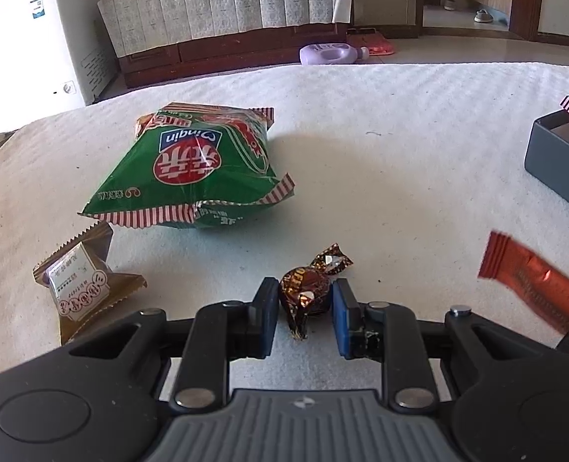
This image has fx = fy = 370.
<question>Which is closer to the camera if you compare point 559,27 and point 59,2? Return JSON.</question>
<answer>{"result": "point 59,2"}</answer>
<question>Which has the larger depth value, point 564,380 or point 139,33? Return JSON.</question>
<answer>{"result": "point 139,33"}</answer>
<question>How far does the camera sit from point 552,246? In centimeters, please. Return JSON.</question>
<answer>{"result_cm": 18.4}</answer>
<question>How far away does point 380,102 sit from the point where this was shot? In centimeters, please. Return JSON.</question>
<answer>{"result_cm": 33.1}</answer>
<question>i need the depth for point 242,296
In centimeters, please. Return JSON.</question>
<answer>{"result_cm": 18.9}</answer>
